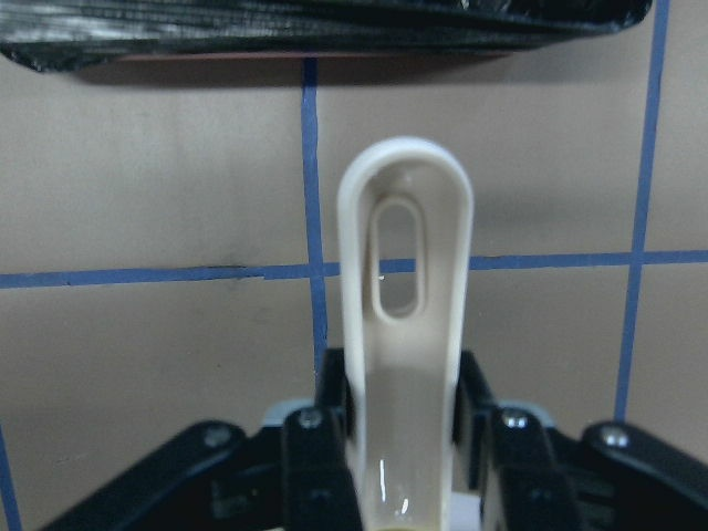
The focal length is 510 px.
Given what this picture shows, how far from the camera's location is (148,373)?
0.362m

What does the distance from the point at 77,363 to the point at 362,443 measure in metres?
0.294

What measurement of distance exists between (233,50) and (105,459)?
29.8cm

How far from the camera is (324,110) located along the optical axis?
344mm

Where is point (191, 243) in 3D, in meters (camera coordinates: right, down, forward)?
(-0.114, -0.014, 0.350)

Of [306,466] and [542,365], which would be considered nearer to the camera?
[306,466]

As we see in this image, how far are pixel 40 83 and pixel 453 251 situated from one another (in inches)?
12.70

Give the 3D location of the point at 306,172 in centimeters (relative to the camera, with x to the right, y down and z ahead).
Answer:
(-3.5, -6.3, 34.8)

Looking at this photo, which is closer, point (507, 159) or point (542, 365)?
point (507, 159)

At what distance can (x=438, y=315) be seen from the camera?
6.00 inches

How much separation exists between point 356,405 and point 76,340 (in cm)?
29.2

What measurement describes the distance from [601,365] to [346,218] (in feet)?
1.098

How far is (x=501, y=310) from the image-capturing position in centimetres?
37.8

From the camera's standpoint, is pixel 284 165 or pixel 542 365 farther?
pixel 542 365

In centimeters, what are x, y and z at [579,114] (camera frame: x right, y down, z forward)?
(15.5, -10.5, 36.0)

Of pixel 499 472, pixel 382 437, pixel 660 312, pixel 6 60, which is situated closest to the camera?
pixel 499 472

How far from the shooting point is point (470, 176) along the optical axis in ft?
1.177

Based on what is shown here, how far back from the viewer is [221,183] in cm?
34.4

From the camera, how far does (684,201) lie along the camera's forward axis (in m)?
0.377

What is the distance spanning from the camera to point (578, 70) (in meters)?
0.355

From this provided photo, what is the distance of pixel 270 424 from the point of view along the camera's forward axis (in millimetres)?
117

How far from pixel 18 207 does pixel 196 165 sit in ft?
0.391

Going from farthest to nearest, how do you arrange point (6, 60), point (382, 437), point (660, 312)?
1. point (660, 312)
2. point (6, 60)
3. point (382, 437)
